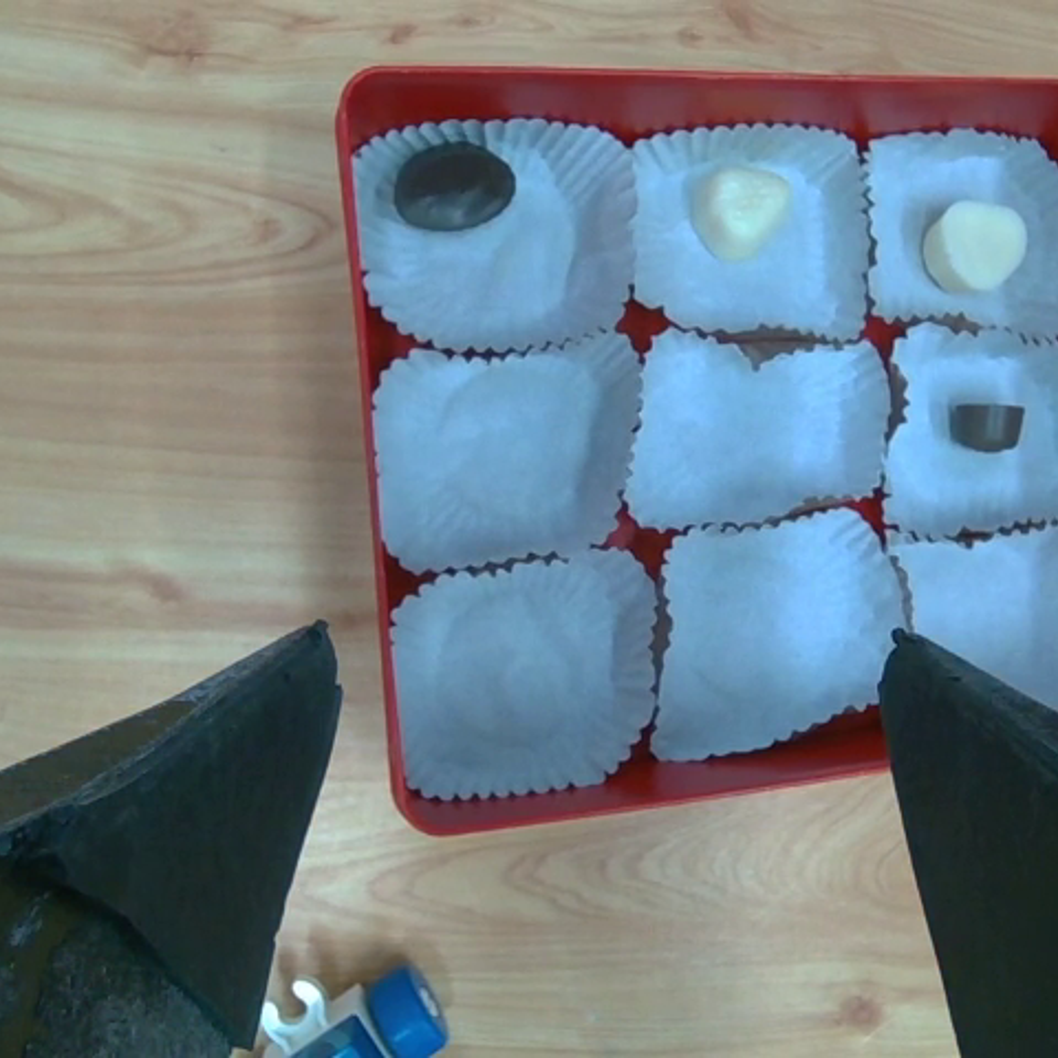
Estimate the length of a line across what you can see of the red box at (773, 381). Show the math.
Physical size ≈ 20.6 cm
Edge pixels: (749, 76), (806, 781)
Apparent size = sqrt((806 - 749)^2 + (781 - 76)^2) = 707 px
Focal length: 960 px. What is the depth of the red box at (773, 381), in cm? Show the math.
Distance from the camera = focal length * physical size / apparent size = 960 * 20.6 / 707 = 28.0 cm
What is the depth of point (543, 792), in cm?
28.3
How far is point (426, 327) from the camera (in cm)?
29.2
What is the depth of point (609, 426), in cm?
30.0
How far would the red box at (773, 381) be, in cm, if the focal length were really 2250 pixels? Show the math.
Distance from the camera = focal length * physical size / apparent size = 2250 * 20.6 / 707 = 65.6 cm
